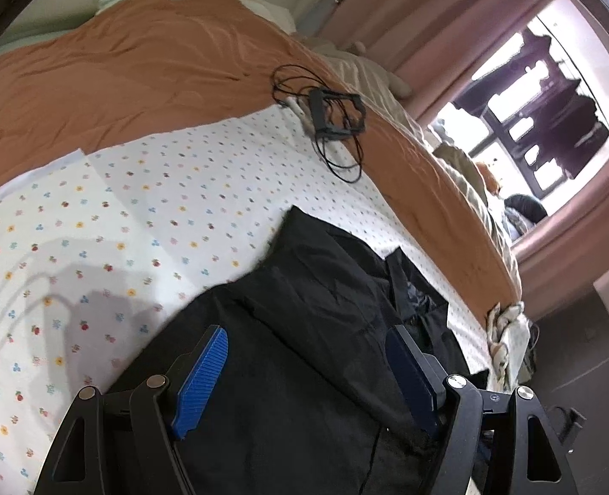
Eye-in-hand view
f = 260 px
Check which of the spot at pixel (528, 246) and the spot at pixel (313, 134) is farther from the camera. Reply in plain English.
The spot at pixel (528, 246), by depth.
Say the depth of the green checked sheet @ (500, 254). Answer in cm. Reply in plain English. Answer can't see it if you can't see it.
can't see it
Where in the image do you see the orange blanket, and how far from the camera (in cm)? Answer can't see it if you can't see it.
(133, 74), 31 cm
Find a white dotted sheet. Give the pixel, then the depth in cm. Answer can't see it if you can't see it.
(111, 218), 20 cm
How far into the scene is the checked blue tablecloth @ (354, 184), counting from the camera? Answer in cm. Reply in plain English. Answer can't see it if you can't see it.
can't see it
